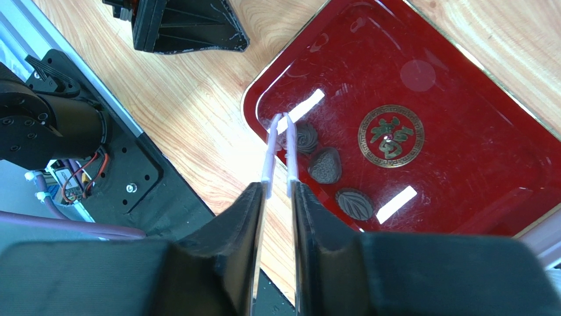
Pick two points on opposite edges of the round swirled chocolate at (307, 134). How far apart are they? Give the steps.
Physical span ≈ 2.9 cm
Edges: (307, 123), (307, 153)
Span in pixels = 153 - 123 = 30 px
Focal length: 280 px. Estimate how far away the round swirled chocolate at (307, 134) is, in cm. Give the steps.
Depth = focal length · physical span / span in pixels = 280 · 2.9 / 30 = 27.1 cm
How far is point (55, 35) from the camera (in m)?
0.328
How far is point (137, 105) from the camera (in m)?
0.309
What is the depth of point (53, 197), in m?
0.335
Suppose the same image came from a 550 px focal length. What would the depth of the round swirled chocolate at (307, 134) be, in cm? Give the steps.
Depth = focal length · physical span / span in pixels = 550 · 2.9 / 30 = 53.2 cm
